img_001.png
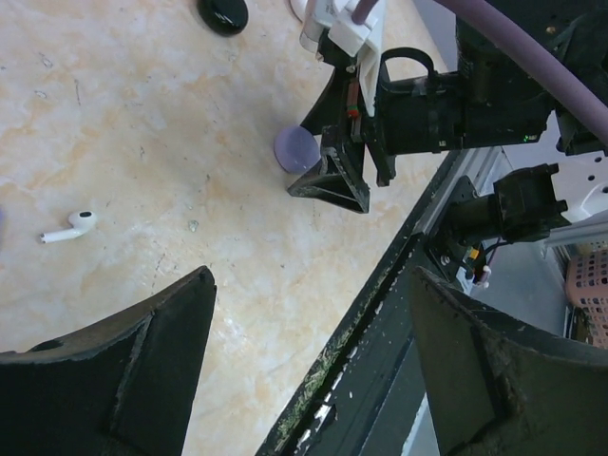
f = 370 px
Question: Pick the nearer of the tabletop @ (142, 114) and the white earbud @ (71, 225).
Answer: the white earbud

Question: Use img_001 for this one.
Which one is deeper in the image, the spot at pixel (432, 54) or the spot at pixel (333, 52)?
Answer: the spot at pixel (432, 54)

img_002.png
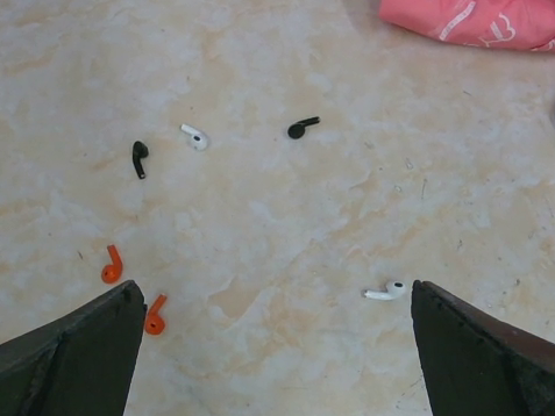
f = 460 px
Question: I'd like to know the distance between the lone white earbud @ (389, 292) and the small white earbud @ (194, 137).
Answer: 21 cm

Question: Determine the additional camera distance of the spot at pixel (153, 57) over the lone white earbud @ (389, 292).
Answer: 8 cm

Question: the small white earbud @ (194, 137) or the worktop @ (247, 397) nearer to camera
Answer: the worktop

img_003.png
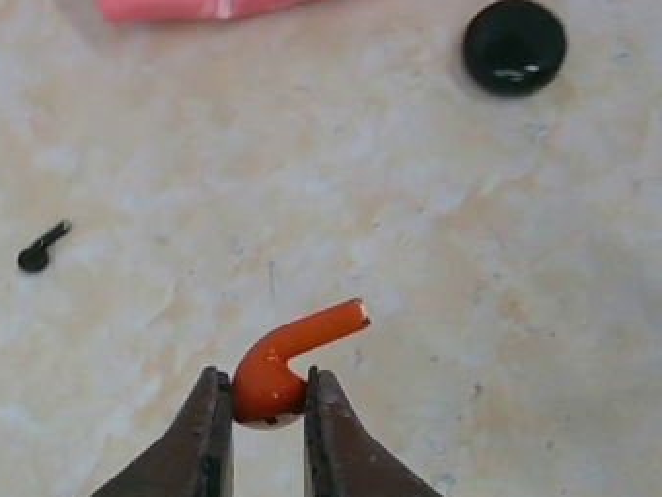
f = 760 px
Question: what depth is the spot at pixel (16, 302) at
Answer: 37 cm

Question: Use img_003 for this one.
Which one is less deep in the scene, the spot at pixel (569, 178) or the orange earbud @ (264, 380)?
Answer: the orange earbud @ (264, 380)

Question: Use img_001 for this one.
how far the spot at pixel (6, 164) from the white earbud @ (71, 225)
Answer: 5 cm

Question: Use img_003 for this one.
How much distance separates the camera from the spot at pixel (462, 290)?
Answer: 35 cm

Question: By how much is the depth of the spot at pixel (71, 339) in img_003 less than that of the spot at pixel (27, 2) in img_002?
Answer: 10 cm

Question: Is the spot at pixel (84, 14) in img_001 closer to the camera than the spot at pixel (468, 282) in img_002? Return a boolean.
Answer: true

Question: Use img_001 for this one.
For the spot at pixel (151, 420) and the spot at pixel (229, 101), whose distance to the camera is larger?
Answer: the spot at pixel (229, 101)

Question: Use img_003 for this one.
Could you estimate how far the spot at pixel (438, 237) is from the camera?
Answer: 36 cm

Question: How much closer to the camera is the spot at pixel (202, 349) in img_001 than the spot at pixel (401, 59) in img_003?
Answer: 26 cm

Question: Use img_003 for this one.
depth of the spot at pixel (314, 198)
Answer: 37 cm

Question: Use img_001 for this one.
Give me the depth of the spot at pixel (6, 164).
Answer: 22 cm

